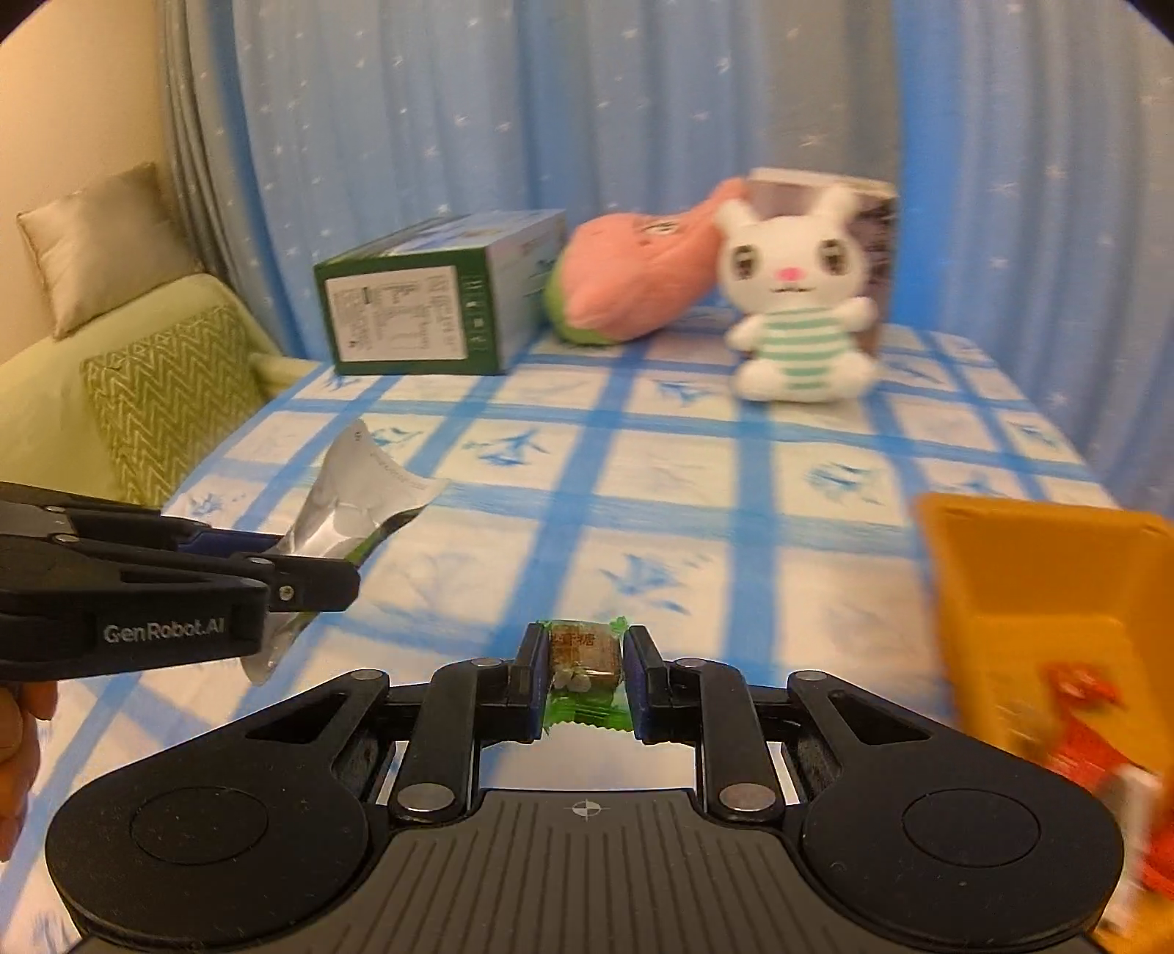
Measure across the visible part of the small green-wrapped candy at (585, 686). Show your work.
Actual size ≈ 2.6 cm
Opposite edges: (583, 621), (587, 725)
Size in pixels = √((587 − 583)² + (725 − 621)²) = 104 px
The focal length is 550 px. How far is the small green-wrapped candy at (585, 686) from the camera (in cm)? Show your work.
Depth = focal length × actual size ÷ size in pixels = 550 × 2.6 ÷ 104 = 13.8 cm
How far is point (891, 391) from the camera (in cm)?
44.7
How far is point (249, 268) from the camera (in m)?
1.101
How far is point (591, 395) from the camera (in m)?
0.462
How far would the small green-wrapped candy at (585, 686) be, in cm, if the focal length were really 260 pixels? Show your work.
Depth = focal length × actual size ÷ size in pixels = 260 × 2.6 ÷ 104 = 6.5 cm
